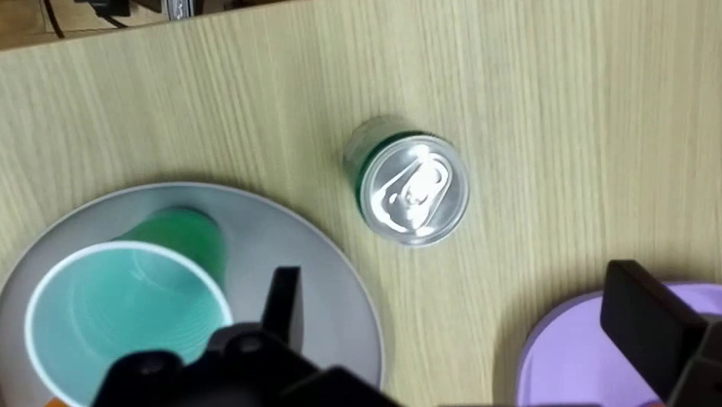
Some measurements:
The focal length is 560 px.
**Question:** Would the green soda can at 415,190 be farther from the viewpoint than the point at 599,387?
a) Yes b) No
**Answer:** b) No

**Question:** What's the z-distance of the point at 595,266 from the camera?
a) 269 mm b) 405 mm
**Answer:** b) 405 mm

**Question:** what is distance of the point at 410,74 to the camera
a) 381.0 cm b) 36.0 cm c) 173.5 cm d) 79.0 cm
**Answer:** b) 36.0 cm

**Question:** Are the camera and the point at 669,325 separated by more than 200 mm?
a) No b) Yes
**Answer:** a) No

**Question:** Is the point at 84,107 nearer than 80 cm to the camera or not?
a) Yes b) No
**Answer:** a) Yes

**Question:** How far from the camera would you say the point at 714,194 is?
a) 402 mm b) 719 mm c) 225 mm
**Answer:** a) 402 mm

